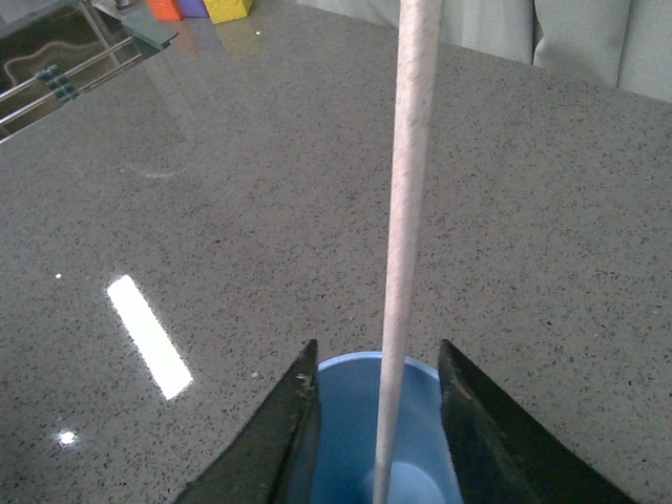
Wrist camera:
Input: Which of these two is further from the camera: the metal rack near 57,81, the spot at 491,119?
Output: metal rack near 57,81
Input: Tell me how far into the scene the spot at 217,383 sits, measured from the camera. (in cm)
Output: 27.2
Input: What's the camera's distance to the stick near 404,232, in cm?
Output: 7.7
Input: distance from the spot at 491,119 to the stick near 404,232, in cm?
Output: 34.2
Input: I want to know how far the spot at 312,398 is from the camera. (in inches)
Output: 3.2
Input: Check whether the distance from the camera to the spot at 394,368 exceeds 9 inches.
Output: Nope
